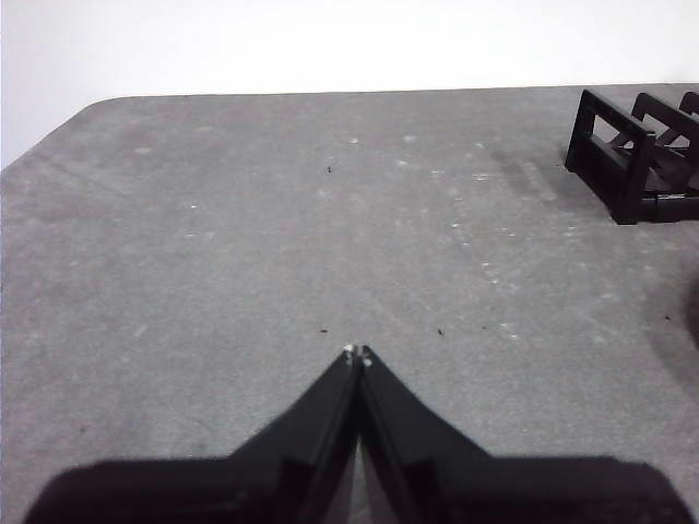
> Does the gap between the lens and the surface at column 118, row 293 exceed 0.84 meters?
no
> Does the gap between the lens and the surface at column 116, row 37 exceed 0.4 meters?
yes
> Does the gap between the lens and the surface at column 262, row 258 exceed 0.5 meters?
no
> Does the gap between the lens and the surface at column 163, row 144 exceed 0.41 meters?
yes
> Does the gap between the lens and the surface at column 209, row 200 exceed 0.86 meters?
no
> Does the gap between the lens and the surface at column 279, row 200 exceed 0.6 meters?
no
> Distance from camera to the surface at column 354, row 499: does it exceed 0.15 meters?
yes
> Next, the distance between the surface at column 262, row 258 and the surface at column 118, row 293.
approximately 0.101 meters
